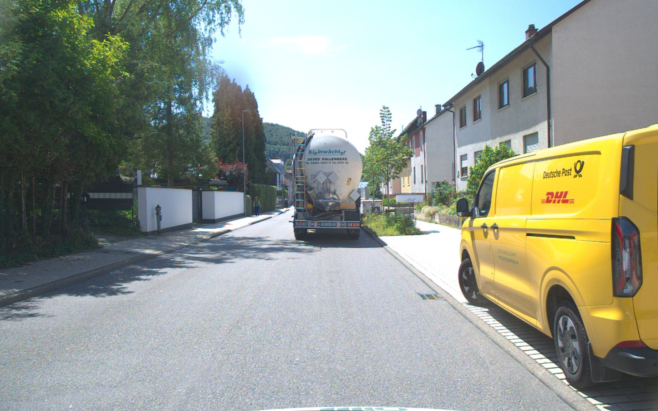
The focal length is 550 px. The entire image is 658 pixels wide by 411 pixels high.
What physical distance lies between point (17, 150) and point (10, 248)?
2.08m

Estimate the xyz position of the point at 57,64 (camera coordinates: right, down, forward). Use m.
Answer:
(-5.58, -2.65, 11.16)

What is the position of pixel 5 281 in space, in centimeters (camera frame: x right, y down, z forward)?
(-578, 132, 971)

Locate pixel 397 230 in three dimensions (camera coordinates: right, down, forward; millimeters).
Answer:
(2584, 1112, 22536)

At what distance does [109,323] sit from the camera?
6.85 m

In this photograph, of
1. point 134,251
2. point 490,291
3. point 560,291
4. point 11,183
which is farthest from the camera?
point 134,251

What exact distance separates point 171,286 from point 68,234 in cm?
616

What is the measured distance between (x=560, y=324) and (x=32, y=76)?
34.3 feet

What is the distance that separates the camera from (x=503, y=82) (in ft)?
88.0

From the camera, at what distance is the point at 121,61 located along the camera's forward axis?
47.2 ft

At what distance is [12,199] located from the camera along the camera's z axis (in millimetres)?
11991

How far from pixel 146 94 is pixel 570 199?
12.9 meters

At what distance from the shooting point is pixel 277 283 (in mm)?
10158

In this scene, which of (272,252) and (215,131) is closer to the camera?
(272,252)

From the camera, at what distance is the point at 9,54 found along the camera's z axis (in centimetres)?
986

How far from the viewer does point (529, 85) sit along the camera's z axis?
23.6 m

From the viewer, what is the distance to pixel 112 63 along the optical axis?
40.9 feet

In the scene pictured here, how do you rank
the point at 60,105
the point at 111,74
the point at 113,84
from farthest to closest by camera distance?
the point at 113,84
the point at 111,74
the point at 60,105

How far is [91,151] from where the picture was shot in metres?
14.1

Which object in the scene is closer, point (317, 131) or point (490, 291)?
point (490, 291)

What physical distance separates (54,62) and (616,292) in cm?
1103

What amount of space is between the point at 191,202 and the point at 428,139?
988 inches

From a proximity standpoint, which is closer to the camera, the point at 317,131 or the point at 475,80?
the point at 317,131
